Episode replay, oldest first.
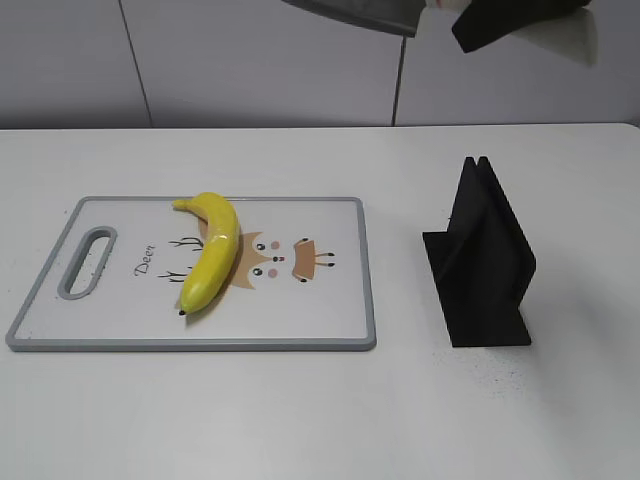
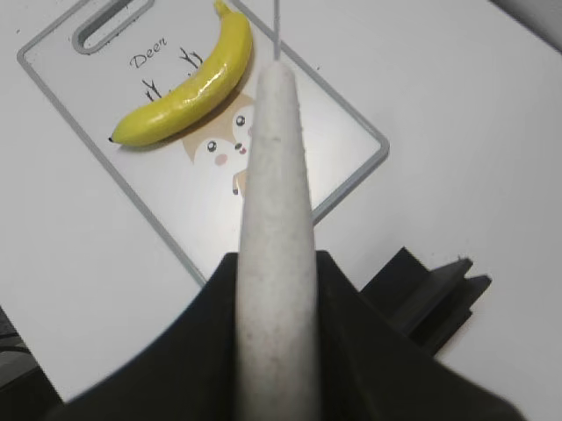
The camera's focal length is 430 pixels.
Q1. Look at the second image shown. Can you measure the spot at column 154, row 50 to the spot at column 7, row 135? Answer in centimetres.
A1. A straight line from the spot at column 154, row 50 to the spot at column 7, row 135 would be 18.5 centimeters long.

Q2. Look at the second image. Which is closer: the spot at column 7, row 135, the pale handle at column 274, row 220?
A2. Of the spot at column 7, row 135 and the pale handle at column 274, row 220, the one in front from the camera's view is the pale handle at column 274, row 220.

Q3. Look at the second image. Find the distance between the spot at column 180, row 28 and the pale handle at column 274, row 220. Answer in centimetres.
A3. The estimated distance from the pale handle at column 274, row 220 to the spot at column 180, row 28 is 42.7 centimeters.

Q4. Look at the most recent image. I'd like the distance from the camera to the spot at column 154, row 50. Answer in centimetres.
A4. The spot at column 154, row 50 appears at a camera distance of 47.2 centimeters.

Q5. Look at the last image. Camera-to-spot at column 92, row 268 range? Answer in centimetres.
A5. The z-distance from the camera to the spot at column 92, row 268 is 42.6 centimeters.

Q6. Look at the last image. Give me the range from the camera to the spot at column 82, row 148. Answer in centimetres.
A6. Measured from the camera, the spot at column 82, row 148 is 45.9 centimeters away.

